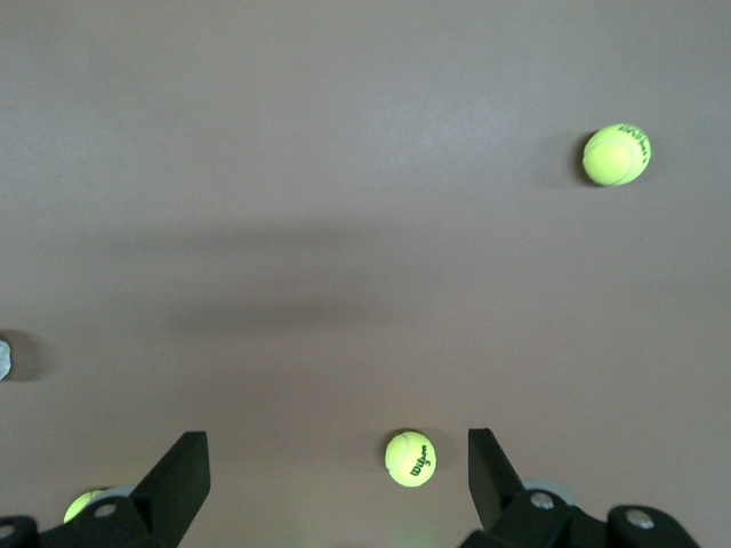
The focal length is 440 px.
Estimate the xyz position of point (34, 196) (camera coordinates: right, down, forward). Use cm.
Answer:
(-42.0, -10.0, 55.2)

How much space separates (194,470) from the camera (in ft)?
0.459

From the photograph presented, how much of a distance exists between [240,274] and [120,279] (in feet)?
0.525

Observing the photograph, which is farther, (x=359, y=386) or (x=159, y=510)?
(x=359, y=386)

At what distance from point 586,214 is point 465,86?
21.7 centimetres

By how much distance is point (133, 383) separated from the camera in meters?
0.613

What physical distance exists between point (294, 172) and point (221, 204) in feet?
0.331

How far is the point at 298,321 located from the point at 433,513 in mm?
357

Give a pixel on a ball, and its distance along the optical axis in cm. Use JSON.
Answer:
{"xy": [410, 459], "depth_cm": 56.8}

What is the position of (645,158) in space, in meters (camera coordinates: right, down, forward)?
(0.307, -0.130, 0.484)

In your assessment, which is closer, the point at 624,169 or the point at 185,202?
the point at 624,169

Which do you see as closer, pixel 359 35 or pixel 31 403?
pixel 359 35

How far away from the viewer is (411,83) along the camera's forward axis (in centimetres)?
51.4

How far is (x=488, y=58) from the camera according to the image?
507 millimetres

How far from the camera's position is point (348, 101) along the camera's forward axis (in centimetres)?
52.0

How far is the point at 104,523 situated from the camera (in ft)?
0.323

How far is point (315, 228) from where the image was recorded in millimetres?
557

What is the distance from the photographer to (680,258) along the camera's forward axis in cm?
55.7
